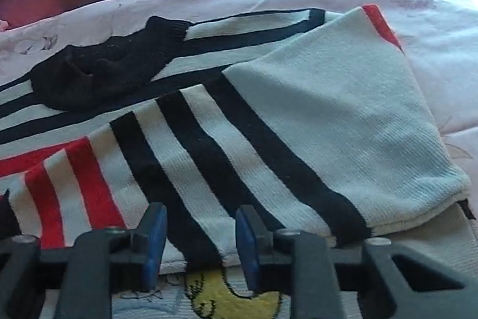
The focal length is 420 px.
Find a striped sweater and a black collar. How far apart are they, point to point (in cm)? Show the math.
Striped sweater: pixel (156, 139), depth ≈ 28.9 cm
Black collar: pixel (106, 67), depth ≈ 35.6 cm
Offset across the image ≈ 7.9 cm
Depth offset = 35.6 - 28.9 = 6.7 cm
Straight-line distance = sqrt(offset across the image^2 + depth offset^2) = sqrt(7.9^2 + 6.7^2) = 10.4 cm
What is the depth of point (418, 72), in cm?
28.2
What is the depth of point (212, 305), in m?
0.191
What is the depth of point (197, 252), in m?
0.212
